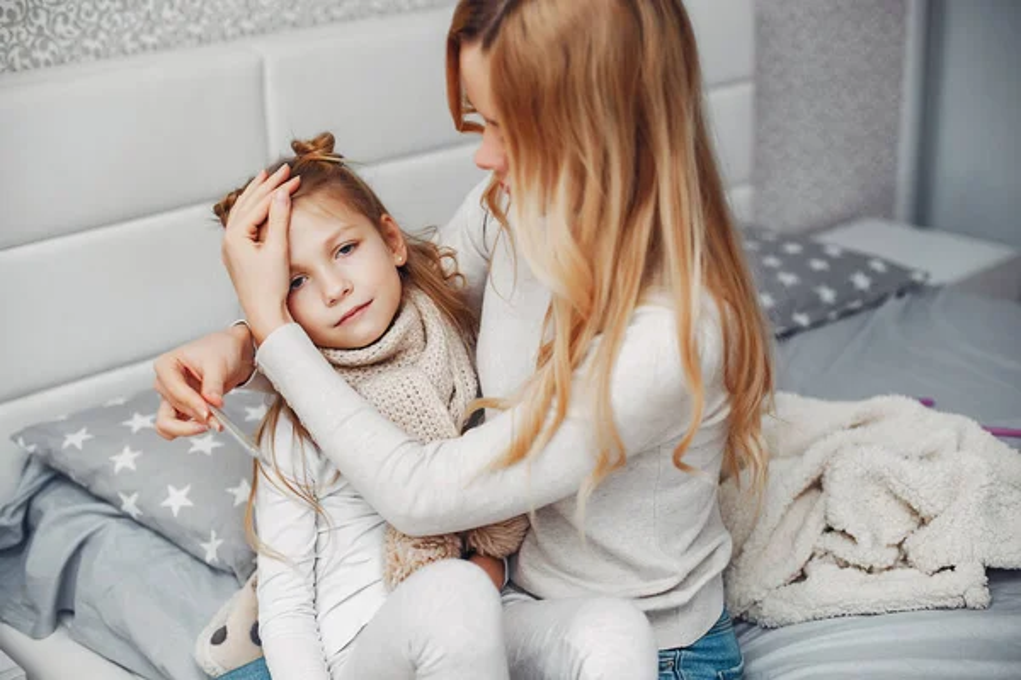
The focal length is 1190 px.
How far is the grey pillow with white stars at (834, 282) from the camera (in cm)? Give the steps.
Edges: (755, 281), (927, 281)
True size ≈ 34.5 cm
Size in the image = 927 - 755 = 172 px
Depth = focal length × true size / size in the image = 1190 × 34.5 / 172 = 238.7 cm
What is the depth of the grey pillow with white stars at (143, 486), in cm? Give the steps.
Edges: (17, 433), (252, 433)
True size ≈ 31.9 cm
Size in the image = 252 - 17 = 235 px
Depth = focal length × true size / size in the image = 1190 × 31.9 / 235 = 161.5 cm
